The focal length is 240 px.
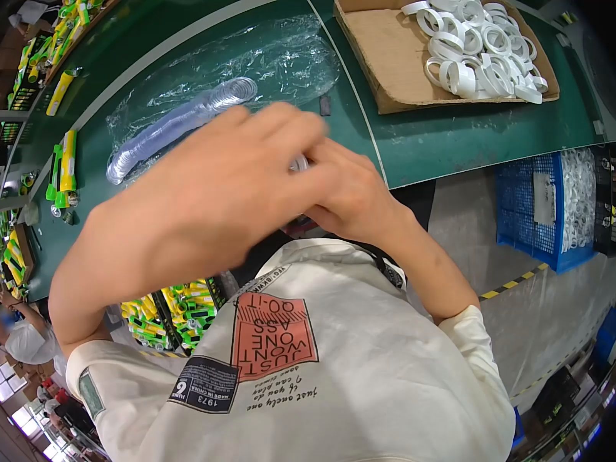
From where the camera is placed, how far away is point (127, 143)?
1.045 ft

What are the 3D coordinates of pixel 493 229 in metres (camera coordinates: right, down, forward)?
(1.038, -0.019, 1.019)

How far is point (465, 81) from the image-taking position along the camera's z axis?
220 mm

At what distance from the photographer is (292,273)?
1.262 ft

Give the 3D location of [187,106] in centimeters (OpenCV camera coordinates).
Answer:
(-17.9, -19.4, 29.5)

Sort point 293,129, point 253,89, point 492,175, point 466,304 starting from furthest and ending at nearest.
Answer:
point 492,175 > point 253,89 > point 466,304 > point 293,129

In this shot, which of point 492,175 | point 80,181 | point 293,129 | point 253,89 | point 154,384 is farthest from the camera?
point 492,175

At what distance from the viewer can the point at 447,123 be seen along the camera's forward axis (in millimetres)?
302

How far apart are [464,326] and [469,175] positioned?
1043 millimetres

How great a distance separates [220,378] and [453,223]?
1224mm

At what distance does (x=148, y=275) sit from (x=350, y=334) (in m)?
0.22

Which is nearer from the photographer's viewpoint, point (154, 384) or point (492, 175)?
point (154, 384)

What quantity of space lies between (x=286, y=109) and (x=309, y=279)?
0.991ft

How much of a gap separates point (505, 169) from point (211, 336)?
1.36 m

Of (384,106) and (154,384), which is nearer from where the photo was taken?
(154,384)

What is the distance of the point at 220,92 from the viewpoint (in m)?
0.31

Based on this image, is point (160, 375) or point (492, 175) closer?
point (160, 375)

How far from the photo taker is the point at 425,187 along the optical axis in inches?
20.08

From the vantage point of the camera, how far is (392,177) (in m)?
0.33

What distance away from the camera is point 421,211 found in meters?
0.52

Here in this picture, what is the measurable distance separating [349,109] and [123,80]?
19.11 inches

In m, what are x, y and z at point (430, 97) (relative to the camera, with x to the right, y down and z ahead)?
(0.191, -0.202, 0.285)

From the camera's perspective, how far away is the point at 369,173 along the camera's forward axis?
18.6 cm
